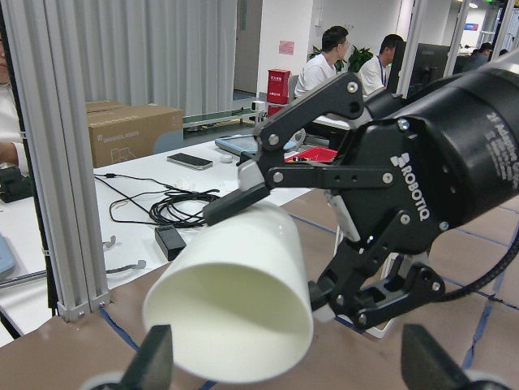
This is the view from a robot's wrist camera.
The gripper's remaining advance to be level with the cup is 6.1 centimeters.
The lateral offset of the cup from the gripper fingertips is 3.1 centimeters to the left.
